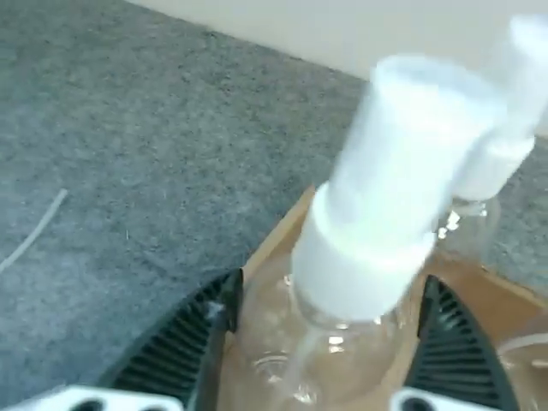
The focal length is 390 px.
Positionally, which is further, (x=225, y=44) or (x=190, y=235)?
(x=225, y=44)

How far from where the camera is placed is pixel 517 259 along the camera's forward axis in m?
0.220

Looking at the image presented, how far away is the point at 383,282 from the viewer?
0.064 m

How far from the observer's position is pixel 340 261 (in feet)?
0.210

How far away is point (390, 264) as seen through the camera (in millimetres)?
62

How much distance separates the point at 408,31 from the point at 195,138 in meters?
0.174

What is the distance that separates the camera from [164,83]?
28.3 cm

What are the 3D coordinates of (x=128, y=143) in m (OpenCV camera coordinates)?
(-0.098, -0.039, 0.244)

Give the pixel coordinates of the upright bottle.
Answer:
(342, 343)

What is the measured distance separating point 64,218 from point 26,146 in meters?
0.064

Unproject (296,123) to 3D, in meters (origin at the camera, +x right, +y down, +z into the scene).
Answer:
(0.009, -0.058, 0.272)

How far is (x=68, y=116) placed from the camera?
25.3 centimetres

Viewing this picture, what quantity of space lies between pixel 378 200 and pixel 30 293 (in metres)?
0.185

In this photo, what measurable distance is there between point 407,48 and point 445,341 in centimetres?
25.8

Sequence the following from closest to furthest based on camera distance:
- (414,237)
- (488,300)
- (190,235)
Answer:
(414,237) → (488,300) → (190,235)

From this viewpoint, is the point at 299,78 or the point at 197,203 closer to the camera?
the point at 197,203

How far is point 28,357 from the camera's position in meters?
0.164

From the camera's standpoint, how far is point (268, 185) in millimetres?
235
